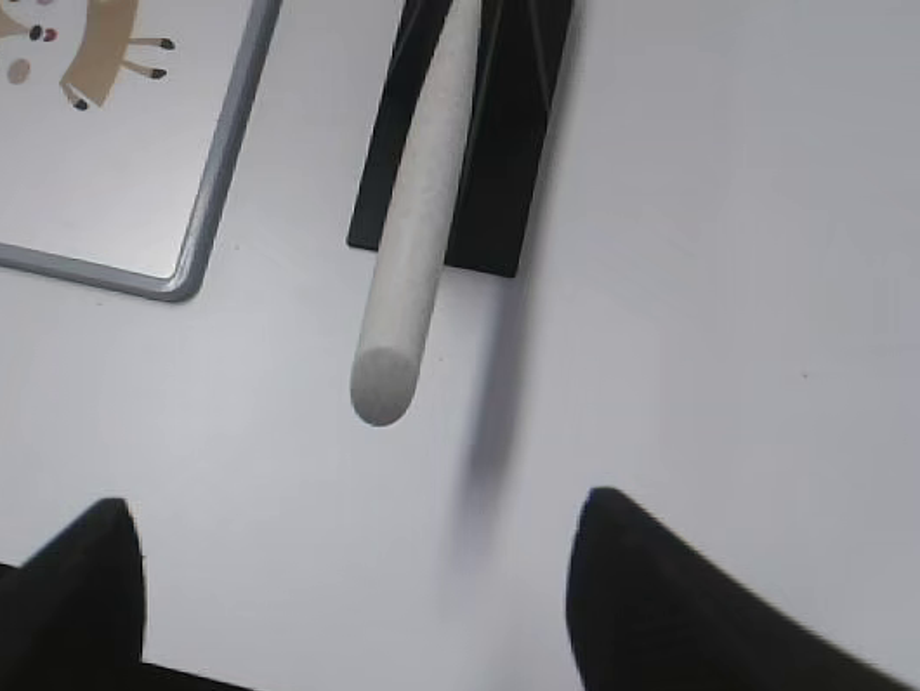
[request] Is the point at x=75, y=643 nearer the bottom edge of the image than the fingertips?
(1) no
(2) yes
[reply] (2) yes
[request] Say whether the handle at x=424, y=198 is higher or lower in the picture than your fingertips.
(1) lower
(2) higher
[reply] (2) higher
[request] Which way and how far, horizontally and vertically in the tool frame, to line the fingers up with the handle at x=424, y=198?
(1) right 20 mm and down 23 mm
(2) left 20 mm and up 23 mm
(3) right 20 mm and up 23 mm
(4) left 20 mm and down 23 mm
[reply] (3) right 20 mm and up 23 mm
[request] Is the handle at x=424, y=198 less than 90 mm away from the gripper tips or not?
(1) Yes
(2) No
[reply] (2) No
